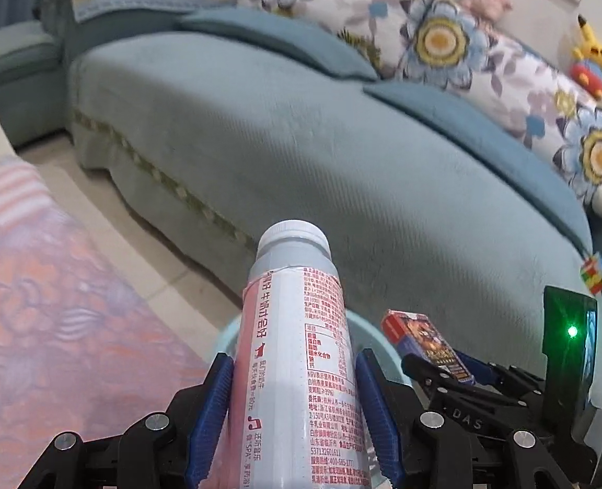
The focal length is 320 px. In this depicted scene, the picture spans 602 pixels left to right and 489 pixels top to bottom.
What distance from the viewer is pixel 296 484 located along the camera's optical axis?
6.7 centimetres

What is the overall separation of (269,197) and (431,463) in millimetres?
462

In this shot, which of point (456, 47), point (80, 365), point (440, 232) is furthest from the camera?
point (456, 47)

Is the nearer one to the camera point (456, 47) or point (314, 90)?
point (314, 90)

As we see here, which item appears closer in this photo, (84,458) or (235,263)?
(84,458)

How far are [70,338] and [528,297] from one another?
0.507 metres

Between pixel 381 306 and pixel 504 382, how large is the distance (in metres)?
0.274

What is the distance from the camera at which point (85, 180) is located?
2.718 feet

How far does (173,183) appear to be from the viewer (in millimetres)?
614

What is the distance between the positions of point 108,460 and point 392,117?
2.246ft

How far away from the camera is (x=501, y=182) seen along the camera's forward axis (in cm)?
58.7

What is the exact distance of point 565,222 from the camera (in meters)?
0.550

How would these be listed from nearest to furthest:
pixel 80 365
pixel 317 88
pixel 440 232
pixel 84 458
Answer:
pixel 84 458 → pixel 80 365 → pixel 440 232 → pixel 317 88

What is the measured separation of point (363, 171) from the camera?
1.430 ft

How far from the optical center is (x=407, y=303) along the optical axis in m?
0.450

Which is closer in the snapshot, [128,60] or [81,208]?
[128,60]

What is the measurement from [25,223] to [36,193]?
44 mm

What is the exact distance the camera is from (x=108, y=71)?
1.947ft

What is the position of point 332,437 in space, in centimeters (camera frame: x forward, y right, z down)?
(8.1, 0.9, 5.5)

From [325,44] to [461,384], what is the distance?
85.6cm

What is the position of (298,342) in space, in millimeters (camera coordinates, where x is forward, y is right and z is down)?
(103, -1, 32)

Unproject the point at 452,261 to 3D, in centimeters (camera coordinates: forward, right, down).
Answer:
(38.8, 19.7, 1.8)

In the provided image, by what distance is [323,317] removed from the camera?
0.115 metres
